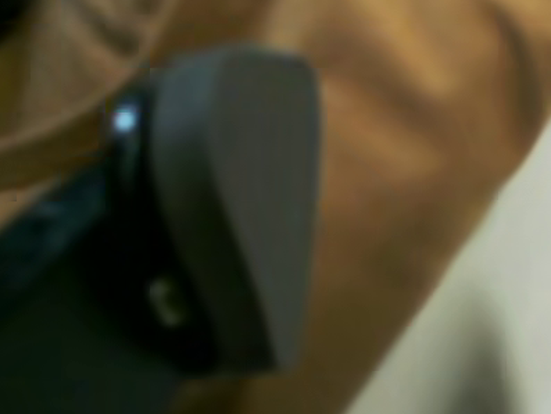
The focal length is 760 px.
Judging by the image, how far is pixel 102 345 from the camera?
85 millimetres

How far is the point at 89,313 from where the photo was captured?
0.273ft

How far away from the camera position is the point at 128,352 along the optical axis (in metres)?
0.088

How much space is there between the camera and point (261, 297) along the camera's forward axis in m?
0.093

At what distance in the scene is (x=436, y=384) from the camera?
190 millimetres

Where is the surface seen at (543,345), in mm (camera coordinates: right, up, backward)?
(66, -35, -183)

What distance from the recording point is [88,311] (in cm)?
8.3

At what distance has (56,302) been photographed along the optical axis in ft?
0.261

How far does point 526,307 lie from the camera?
0.187 meters

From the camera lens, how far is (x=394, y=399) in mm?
194
